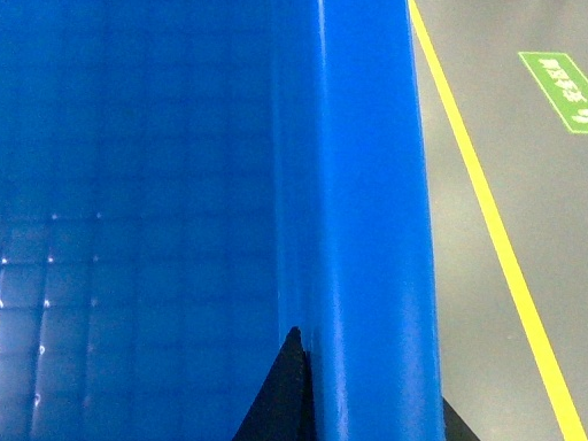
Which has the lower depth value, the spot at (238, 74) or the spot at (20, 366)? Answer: The spot at (20, 366)
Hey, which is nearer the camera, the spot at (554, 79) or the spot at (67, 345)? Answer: The spot at (67, 345)
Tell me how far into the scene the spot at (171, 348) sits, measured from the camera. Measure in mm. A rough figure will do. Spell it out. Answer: Two hundred twelve millimetres
